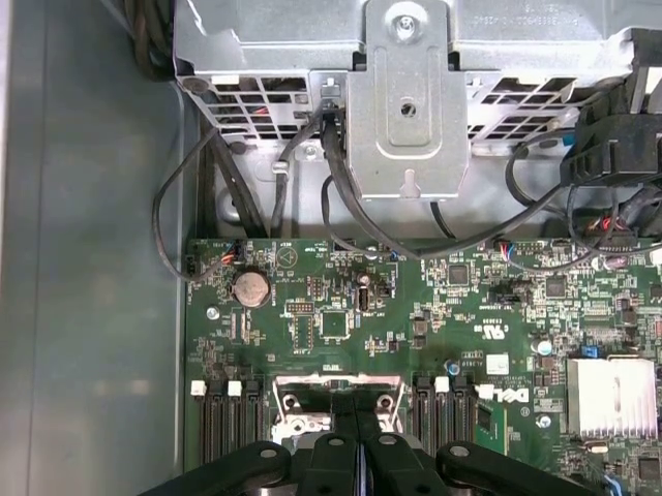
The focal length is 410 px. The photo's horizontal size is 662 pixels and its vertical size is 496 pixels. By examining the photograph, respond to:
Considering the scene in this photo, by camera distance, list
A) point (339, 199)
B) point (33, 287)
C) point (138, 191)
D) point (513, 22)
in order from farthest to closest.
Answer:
1. point (339, 199)
2. point (138, 191)
3. point (513, 22)
4. point (33, 287)

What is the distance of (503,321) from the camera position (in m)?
0.24

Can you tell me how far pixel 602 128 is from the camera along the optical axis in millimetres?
179

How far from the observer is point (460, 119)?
0.17m

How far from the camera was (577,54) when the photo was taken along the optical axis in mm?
171

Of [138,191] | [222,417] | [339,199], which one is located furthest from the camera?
[339,199]

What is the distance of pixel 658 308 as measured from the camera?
242mm

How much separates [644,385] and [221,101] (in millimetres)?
279

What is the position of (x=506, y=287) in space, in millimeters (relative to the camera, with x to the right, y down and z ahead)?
(106, 21, 244)

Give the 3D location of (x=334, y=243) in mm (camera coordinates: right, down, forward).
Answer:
(4, -6, 244)

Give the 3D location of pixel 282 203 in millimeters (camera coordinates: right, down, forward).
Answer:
(-29, -32, 262)

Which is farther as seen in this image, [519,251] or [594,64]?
[519,251]

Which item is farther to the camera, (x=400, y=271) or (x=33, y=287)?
(x=400, y=271)

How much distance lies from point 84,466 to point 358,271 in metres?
0.16

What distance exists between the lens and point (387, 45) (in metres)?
0.17

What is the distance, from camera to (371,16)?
0.17 m

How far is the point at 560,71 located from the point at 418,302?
13.6 centimetres

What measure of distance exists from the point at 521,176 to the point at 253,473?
0.791 ft

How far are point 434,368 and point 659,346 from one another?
134 mm

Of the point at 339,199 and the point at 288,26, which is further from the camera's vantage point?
the point at 339,199

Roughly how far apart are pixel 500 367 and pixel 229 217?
189mm

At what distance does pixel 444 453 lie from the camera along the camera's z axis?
108 mm

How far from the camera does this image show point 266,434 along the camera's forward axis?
23.9 cm
